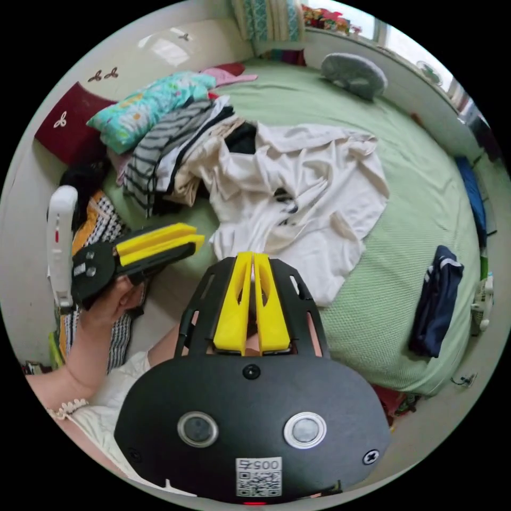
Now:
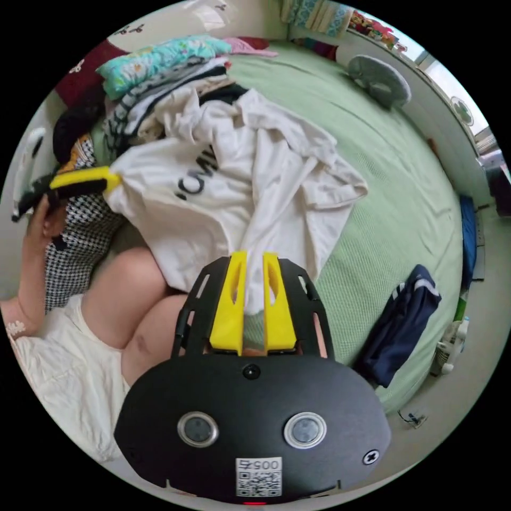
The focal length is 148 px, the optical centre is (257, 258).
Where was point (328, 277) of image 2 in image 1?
[376, 281]
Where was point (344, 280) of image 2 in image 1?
[387, 279]
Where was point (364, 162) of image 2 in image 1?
[375, 172]
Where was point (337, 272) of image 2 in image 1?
[382, 275]
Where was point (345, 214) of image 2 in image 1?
[376, 226]
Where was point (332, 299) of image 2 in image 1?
[383, 297]
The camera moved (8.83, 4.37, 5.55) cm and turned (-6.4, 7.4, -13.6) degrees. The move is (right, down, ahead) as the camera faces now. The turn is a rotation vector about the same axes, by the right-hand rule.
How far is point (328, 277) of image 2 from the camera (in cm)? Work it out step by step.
Match in image 1: (376, 281)
Lens distortion: too large to triangulate
Estimated depth ≈ 26.1 cm
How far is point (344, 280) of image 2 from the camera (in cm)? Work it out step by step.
Match in image 1: (387, 279)
Lens distortion: too large to triangulate
Estimated depth ≈ 26.1 cm
